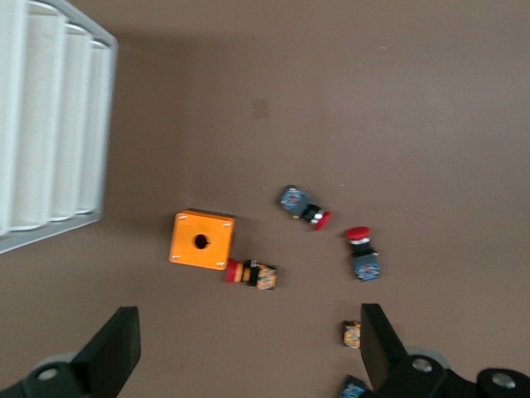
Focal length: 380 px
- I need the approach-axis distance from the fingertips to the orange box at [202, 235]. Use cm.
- The fingertips would draw even with the orange box at [202, 235] after a forward move of 36.8 centimeters.
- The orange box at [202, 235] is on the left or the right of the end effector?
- The orange box at [202, 235] is positioned to the gripper's left.
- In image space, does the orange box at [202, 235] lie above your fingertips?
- Yes.
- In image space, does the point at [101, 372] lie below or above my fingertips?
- In the image, the point at [101, 372] is below the fingertips.
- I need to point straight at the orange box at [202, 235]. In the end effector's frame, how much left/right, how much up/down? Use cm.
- The alignment correction needed for the orange box at [202, 235] in the gripper's frame is 9.5 centimeters to the left and 6.2 centimeters down.
